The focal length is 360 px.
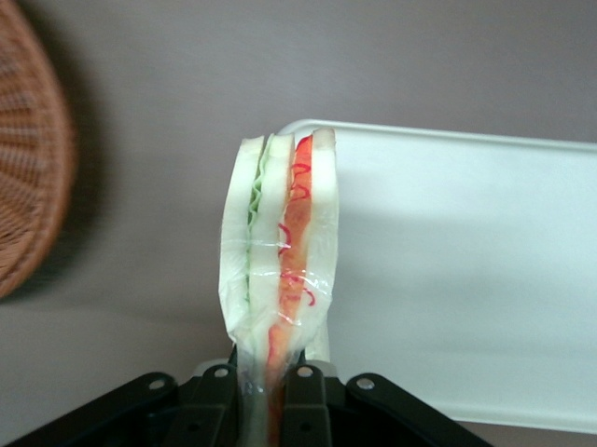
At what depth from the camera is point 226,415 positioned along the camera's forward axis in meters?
0.091

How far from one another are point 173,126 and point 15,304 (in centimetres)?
23.5

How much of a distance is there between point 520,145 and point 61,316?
0.442 meters

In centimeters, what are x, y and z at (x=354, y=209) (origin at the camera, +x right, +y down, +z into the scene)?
(4.6, -1.6, 31.2)

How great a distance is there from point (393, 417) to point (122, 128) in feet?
0.995

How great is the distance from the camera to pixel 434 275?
32.3 cm

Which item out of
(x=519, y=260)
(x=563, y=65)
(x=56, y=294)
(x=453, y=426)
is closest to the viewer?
(x=453, y=426)

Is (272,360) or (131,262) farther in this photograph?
(131,262)

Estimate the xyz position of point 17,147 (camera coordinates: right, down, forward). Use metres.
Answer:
(-0.233, -0.066, 0.295)

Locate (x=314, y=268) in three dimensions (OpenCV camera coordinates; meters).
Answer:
(0.005, 0.015, 0.136)

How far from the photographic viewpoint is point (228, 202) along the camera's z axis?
0.502 feet

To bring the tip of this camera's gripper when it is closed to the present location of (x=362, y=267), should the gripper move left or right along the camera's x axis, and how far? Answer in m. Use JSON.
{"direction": "right", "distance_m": 0.067}

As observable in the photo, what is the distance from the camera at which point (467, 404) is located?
0.351 metres

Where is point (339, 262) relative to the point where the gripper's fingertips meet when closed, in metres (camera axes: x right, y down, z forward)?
(0.046, -0.022, 0.160)

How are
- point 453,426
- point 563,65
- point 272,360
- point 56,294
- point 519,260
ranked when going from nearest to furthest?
point 453,426 < point 272,360 < point 563,65 < point 519,260 < point 56,294

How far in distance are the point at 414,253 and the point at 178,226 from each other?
0.692ft

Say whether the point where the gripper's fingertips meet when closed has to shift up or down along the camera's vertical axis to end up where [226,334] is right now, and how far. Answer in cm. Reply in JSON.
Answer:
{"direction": "down", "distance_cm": 5.0}

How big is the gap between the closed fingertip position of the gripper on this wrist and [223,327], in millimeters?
195

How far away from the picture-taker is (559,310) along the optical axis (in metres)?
0.326

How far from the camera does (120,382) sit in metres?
0.362

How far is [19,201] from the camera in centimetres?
30.5

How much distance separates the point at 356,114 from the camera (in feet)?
0.969

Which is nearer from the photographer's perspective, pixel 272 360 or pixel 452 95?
pixel 272 360

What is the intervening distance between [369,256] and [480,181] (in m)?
0.113

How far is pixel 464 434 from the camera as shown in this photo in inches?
3.47

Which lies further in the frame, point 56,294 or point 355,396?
point 56,294

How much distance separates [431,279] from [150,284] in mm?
258
